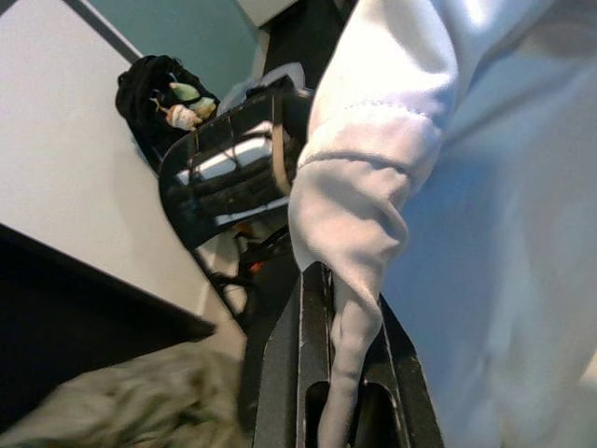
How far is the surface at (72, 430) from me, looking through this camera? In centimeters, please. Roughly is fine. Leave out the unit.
72
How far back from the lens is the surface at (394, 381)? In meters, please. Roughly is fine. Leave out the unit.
0.07
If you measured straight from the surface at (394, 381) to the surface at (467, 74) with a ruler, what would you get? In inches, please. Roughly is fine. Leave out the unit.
3
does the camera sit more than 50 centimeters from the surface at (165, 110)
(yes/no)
yes
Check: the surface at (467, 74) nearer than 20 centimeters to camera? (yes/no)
yes
